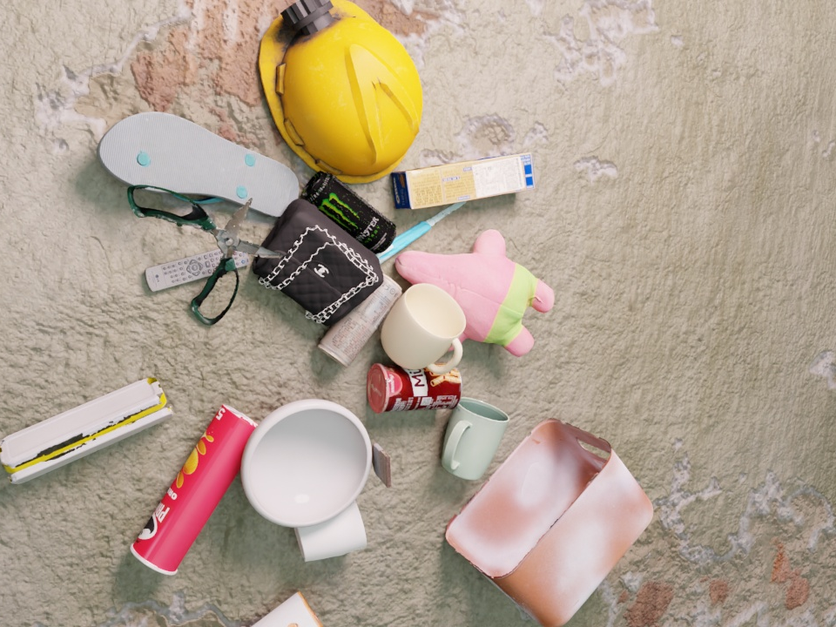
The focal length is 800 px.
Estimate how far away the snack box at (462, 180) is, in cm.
114.7
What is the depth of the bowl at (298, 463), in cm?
106.4
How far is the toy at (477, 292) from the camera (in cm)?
115.9
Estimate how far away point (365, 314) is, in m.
1.091
